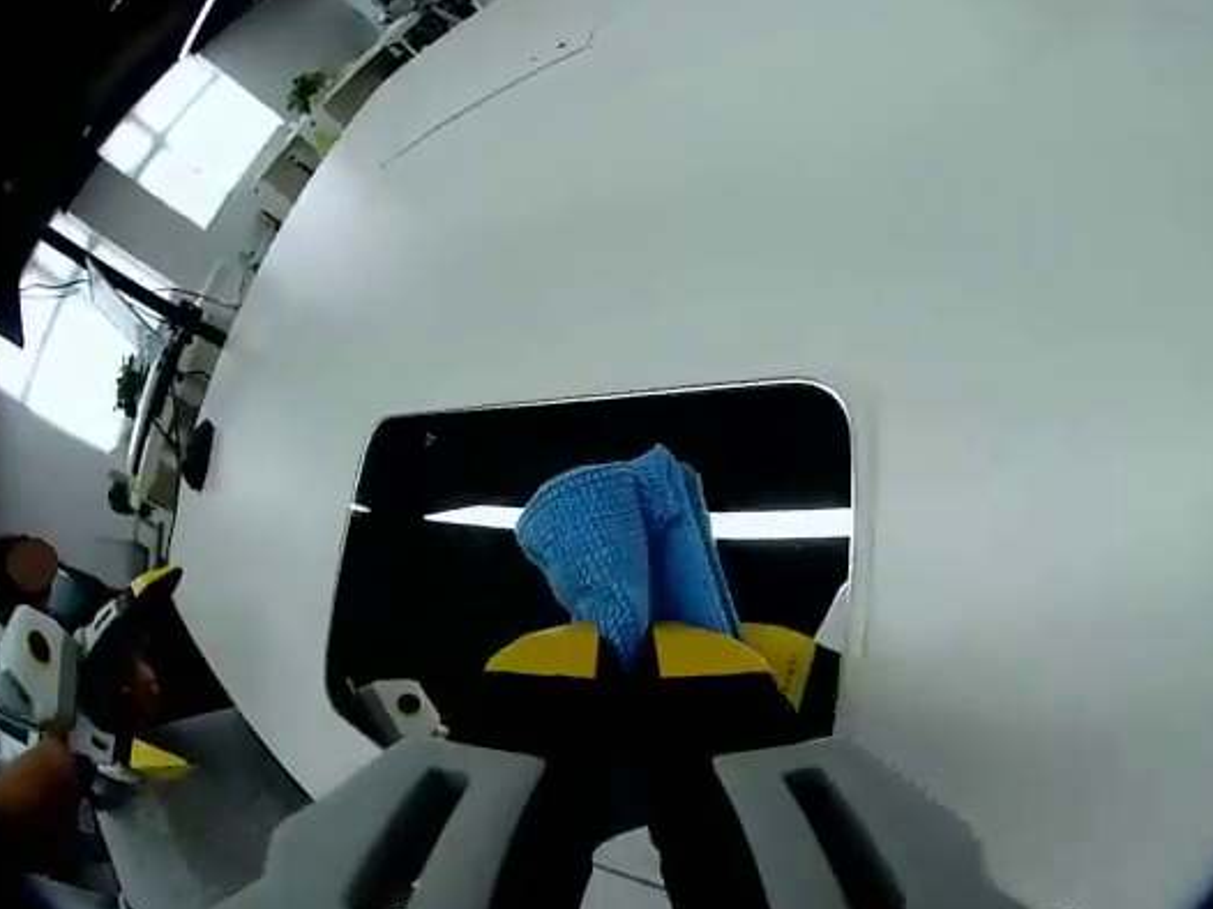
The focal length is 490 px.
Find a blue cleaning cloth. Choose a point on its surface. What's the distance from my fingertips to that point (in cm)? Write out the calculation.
Where the fingertips would meet: pixel (642, 602), depth ≈ 12.8 cm
Blue cleaning cloth: pixel (616, 536), depth ≈ 10.2 cm
Ahead = object depth − fingertip depth = 10.2 − 12.8 = -2.6 cm
Right of the fingertips ≈ -0.8 cm
Down from the fingertips ≈ -2.7 cm
Distance = √(ahead² + right² + down²) = √((-2.6)² + (-0.8)² + (-2.7)²) = 3.8 cm
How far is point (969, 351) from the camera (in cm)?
11.2
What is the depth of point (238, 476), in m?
0.361
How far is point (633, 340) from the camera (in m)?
0.177
